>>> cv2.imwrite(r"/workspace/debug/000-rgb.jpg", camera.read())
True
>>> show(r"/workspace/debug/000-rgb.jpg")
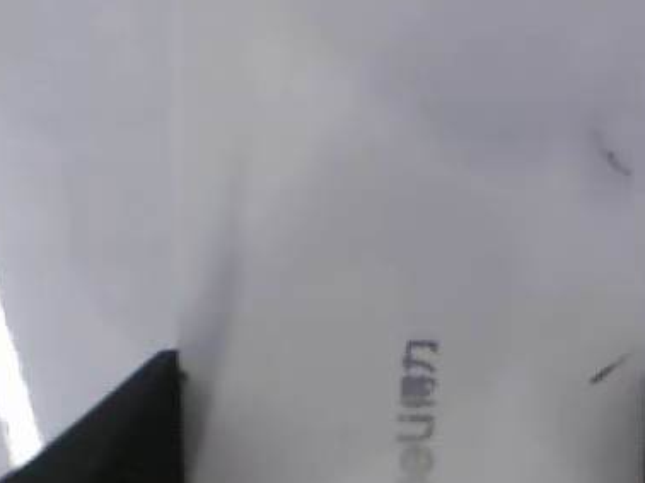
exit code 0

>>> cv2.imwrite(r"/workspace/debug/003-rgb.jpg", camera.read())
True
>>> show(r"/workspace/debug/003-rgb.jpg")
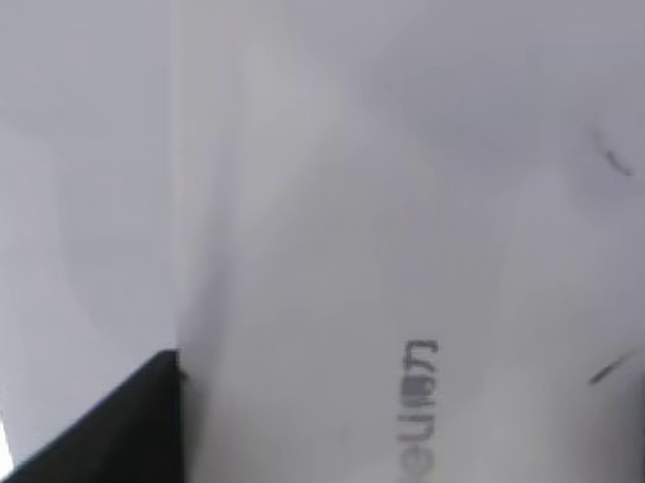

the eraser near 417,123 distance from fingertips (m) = 0.043
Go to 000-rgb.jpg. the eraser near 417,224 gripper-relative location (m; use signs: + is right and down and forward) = 0.001, -0.031, -0.006
